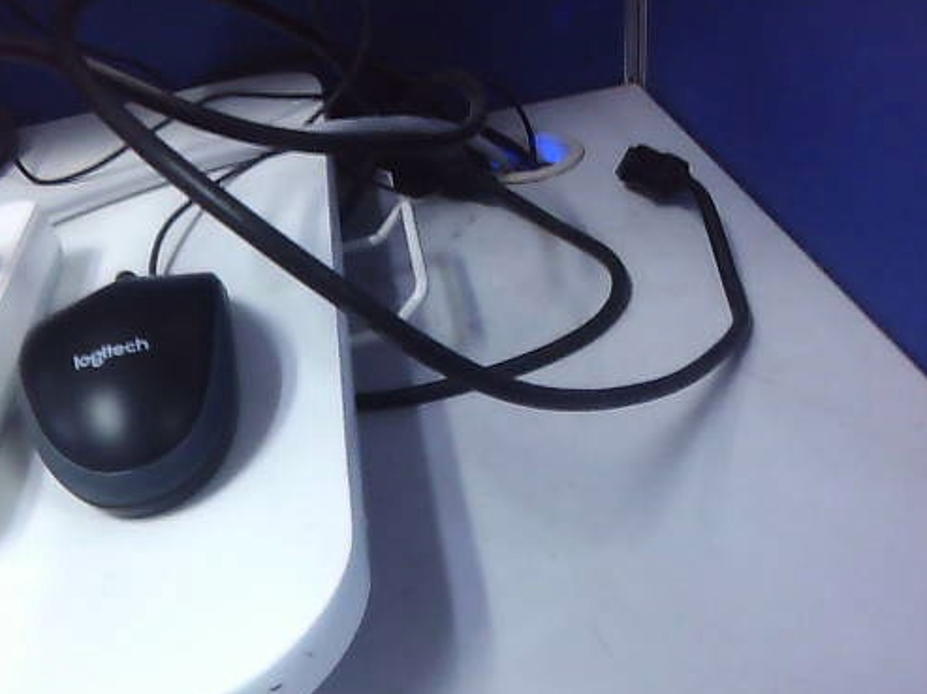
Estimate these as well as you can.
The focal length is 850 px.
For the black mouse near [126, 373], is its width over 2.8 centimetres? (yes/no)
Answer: Yes.
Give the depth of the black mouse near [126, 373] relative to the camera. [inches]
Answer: Approximately 8.6 inches.
